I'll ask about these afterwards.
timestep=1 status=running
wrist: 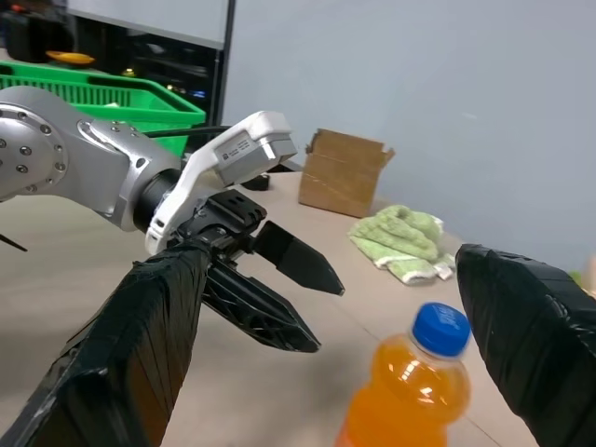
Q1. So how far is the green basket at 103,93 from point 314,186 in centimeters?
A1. 50.8 centimeters.

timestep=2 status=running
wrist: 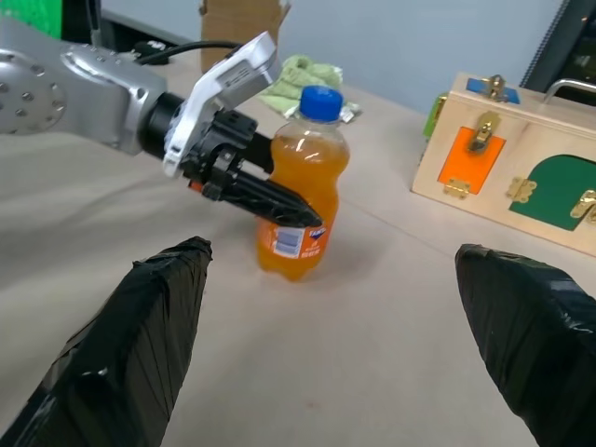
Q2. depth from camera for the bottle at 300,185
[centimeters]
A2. 25.1 centimeters.

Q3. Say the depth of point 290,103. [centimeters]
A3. 56.7 centimeters.

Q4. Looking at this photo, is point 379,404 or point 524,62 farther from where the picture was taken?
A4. Point 524,62.

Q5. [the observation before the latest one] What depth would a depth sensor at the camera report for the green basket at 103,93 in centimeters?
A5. 76.9 centimeters.

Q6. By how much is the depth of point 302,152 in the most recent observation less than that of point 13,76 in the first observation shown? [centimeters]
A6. 44.5 centimeters.

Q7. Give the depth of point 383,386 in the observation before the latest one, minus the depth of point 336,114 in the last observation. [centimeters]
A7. -4.5 centimeters.

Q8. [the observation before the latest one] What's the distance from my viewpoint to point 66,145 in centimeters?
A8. 22.1 centimeters.

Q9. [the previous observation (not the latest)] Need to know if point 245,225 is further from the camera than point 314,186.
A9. No.

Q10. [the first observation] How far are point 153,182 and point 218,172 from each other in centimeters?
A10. 4.8 centimeters.

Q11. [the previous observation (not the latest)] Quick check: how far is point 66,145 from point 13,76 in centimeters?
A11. 65.9 centimeters.

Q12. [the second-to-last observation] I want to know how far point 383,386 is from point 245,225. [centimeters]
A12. 11.9 centimeters.

